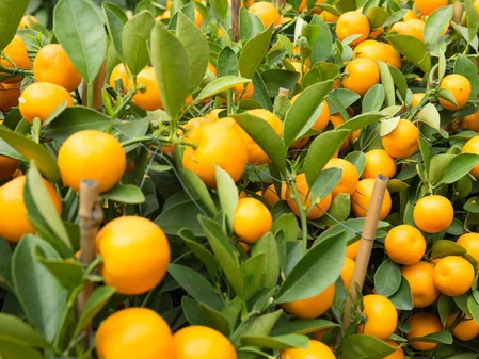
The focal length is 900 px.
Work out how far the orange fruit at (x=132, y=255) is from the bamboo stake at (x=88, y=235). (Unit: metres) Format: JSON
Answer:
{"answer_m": 0.028}
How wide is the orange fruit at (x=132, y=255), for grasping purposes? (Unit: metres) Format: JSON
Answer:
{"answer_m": 0.045}
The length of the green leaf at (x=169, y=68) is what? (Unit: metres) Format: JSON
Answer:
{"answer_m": 0.062}
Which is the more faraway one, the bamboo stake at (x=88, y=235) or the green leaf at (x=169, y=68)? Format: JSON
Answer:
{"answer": "green leaf"}
